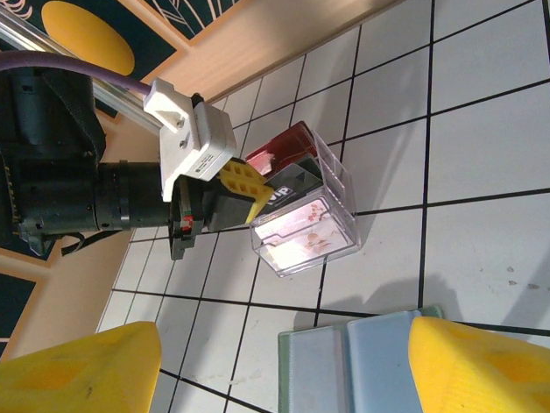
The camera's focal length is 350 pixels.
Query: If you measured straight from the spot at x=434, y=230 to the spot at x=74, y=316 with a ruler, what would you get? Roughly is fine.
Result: I'd say 28 in.
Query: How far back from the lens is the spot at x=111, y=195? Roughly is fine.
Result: The camera is 11 in from the spot at x=111, y=195.
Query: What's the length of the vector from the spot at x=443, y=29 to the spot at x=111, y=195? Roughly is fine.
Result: Looks like 15 in.
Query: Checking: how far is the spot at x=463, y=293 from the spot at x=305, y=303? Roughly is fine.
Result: Looks like 6 in.
